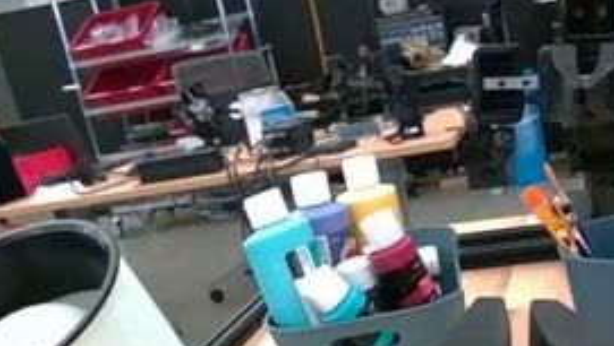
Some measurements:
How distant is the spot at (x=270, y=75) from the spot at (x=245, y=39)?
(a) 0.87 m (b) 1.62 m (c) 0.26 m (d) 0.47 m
(b)
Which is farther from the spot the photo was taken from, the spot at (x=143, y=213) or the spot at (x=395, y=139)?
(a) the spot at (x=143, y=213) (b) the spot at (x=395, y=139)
(a)
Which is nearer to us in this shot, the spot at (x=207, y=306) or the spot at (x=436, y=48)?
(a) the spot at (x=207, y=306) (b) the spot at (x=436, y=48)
(a)
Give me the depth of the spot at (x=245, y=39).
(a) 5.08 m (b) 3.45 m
(a)
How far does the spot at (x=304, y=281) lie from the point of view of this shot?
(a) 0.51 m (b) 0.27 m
(a)
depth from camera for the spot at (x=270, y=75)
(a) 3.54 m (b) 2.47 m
(a)
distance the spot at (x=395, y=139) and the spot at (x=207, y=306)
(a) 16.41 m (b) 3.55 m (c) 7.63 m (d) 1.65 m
(d)
